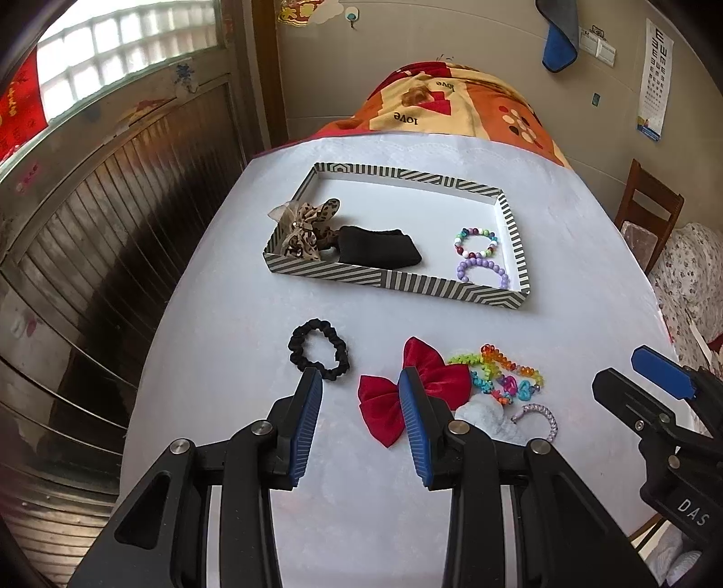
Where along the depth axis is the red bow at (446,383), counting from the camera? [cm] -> about 24.7 cm
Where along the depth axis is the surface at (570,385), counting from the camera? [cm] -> about 25.6 cm
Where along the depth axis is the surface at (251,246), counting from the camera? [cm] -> about 37.7 cm
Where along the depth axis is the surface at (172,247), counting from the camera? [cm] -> about 44.0 cm
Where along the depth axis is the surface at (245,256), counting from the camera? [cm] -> about 36.7 cm
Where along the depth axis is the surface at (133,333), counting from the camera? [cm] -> about 34.9 cm
